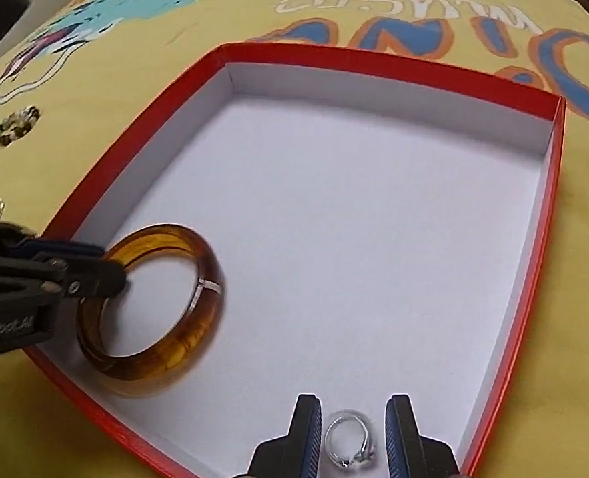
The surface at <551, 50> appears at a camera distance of 0.29 m.
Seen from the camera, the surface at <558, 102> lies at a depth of 0.16 m.
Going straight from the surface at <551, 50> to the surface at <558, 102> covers 0.19 m.
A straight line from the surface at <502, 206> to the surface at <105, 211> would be 0.20 m long.
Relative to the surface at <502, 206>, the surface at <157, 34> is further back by 0.26 m.
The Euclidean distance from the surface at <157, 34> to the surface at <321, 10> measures 0.19 m.
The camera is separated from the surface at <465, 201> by 0.17 m.
